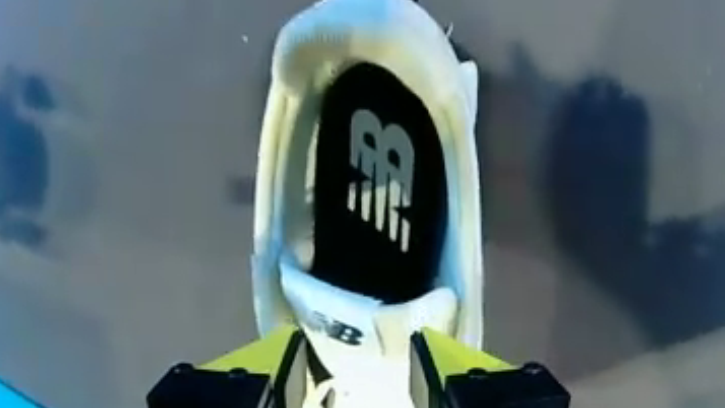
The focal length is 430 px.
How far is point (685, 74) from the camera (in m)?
0.195
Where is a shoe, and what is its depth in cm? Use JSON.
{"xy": [366, 258], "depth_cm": 19.1}
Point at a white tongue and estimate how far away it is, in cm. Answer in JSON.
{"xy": [352, 327], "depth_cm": 12.9}
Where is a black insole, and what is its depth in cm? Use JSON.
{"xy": [378, 161], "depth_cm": 17.9}
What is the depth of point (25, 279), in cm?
26.2
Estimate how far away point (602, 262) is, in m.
0.215
